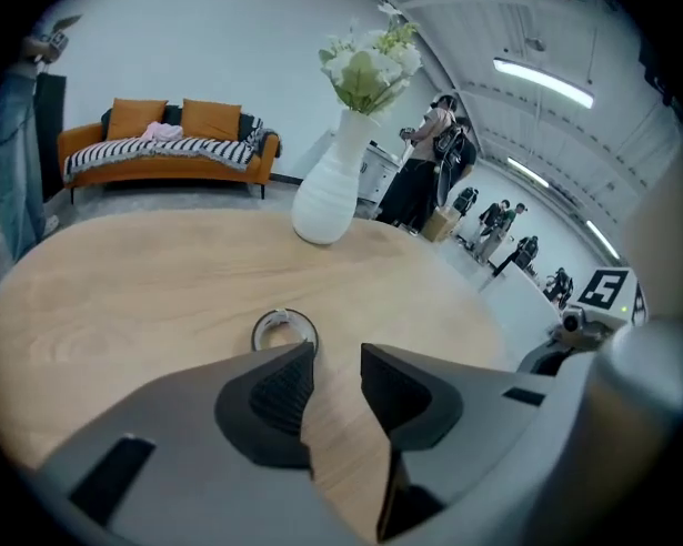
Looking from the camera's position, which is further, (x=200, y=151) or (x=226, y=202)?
(x=226, y=202)

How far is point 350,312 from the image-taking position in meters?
0.198

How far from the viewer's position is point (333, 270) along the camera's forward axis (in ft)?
0.793

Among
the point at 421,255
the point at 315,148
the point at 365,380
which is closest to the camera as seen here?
the point at 365,380

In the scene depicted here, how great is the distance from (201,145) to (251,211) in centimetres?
116.5

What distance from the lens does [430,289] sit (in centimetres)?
32.5

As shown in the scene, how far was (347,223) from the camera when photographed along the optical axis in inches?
10.47

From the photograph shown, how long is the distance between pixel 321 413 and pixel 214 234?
0.239 metres

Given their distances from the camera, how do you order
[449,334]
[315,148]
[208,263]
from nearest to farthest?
[208,263], [449,334], [315,148]

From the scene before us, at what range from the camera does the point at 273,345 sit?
13.4cm

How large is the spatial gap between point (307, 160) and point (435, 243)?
239.1 centimetres

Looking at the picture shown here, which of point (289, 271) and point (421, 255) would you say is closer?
point (289, 271)

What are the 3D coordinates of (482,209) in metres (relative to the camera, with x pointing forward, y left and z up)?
(4.031, -4.281, 1.880)

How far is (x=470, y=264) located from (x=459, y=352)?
3.425 m

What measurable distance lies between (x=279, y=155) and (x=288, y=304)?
4.637ft

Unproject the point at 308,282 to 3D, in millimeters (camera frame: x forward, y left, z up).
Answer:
(204, 41, -12)

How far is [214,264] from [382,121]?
9.703 ft

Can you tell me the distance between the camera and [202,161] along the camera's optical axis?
772 millimetres

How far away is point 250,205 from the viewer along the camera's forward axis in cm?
114.5

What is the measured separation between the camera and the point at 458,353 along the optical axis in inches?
8.51

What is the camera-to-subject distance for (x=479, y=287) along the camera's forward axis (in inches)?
79.29

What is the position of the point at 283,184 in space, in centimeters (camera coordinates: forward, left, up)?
(177.2, 67.9, 104.2)

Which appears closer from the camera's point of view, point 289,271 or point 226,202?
point 289,271
